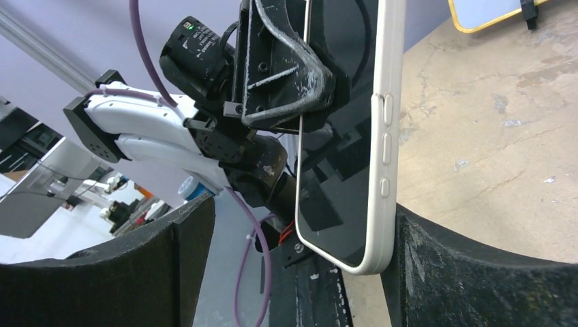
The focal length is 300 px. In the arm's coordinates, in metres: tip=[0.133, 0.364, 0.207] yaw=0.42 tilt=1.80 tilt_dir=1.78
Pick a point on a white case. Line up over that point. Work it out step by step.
White case: pixel (386, 103)
Where the gripper would land: (305, 211)
Error right in the picture ≈ 0.062 m
Error up in the picture ≈ -0.018 m, ignoring height (the point only appears above the landing spot because of the viewpoint)
Picture right, in the arm's axes = (cos(yaw), sin(yaw)) = (cos(0.42), sin(0.42)) = (0.913, 0.408)
Picture up, in the arm's axes = (-sin(yaw), cos(yaw)) = (-0.408, 0.913)
Move = error right × picture right + error up × picture up = 0.062 × (0.913, 0.408) + (-0.018) × (-0.408, 0.913) = (0.064, 0.009) m
Goal = tip + move = (0.133, 0.364) + (0.064, 0.009) = (0.197, 0.373) m
Length of the move = √(0.064² + 0.009²) = 0.065 m
Lined up before the move (within 0.02 m)? 0.065 ≥ 0.02, so no
